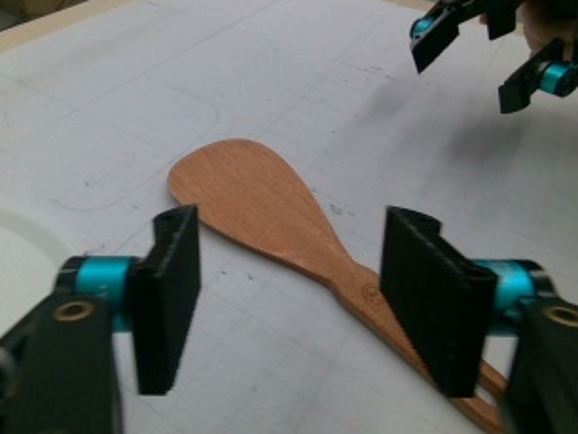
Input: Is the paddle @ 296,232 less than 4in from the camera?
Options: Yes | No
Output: No
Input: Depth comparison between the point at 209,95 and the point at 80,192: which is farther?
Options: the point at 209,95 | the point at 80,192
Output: the point at 209,95
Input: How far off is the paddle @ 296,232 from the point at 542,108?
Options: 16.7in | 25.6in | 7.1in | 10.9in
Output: 10.9in
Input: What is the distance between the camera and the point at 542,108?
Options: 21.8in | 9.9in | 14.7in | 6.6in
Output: 14.7in
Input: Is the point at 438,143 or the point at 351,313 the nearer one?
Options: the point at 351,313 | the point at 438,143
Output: the point at 351,313
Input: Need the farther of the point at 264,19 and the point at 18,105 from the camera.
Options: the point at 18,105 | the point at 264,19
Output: the point at 264,19
